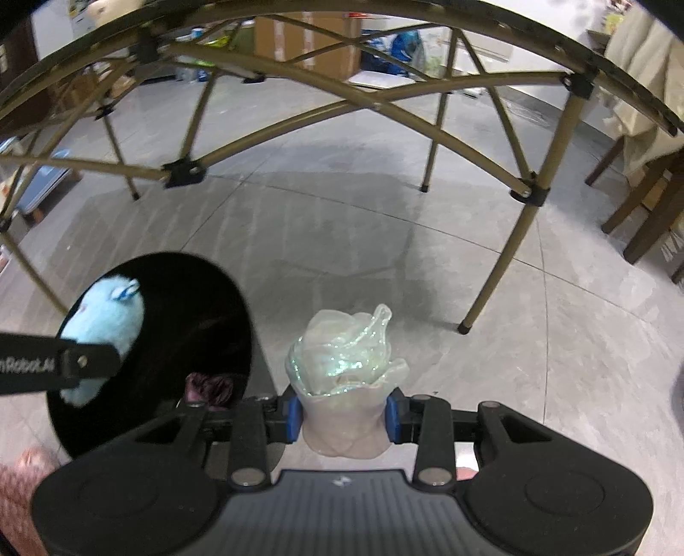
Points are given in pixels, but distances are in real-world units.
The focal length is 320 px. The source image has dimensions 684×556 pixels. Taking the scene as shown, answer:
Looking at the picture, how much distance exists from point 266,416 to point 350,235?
0.62 m

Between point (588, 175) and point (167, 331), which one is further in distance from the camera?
point (588, 175)

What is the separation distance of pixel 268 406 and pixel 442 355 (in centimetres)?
48.0

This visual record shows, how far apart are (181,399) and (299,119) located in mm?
437

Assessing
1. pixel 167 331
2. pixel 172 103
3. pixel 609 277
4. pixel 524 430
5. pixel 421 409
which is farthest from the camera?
pixel 172 103

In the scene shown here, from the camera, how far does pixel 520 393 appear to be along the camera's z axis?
496 mm

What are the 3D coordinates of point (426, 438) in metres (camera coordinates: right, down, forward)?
(0.020, 0.032, 0.072)

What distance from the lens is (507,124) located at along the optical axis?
0.33 meters

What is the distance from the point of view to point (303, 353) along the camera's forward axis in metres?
0.12

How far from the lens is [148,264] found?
0.27 metres

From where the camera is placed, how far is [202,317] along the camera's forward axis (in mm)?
347

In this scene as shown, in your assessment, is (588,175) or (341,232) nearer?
(341,232)

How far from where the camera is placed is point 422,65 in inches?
52.55

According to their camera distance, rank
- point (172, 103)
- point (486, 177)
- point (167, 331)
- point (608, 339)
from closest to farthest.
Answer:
point (167, 331) < point (608, 339) < point (486, 177) < point (172, 103)

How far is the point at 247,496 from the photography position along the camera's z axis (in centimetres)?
5.0

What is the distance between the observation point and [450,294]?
1.987 feet

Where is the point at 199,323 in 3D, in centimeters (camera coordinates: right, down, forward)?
(-17.7, 1.7, 36.1)

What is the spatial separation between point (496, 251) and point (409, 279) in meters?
0.25

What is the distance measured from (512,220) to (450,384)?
0.53 m

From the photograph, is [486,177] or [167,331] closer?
[167,331]

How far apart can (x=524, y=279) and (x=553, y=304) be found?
0.09 m

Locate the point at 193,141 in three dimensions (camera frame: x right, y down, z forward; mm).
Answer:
(-177, -197, 305)

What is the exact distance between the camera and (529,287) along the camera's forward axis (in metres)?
0.63
